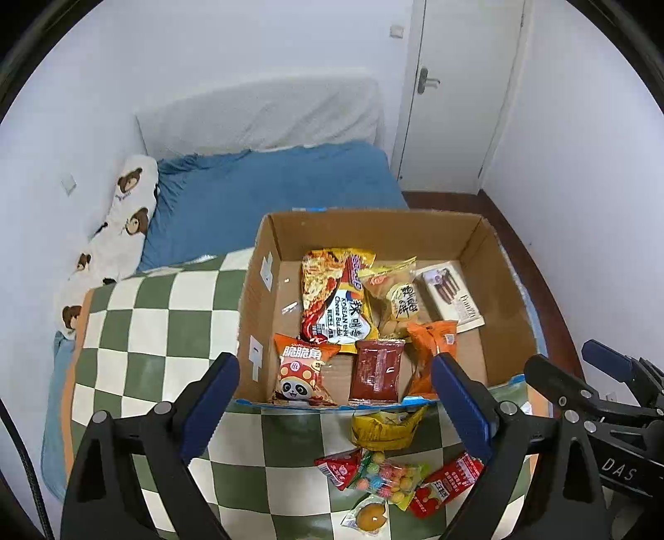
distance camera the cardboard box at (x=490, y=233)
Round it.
~31 centimeters
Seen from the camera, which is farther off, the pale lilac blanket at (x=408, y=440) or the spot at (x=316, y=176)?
not in frame
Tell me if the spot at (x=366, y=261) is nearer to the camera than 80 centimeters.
yes
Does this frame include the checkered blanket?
yes
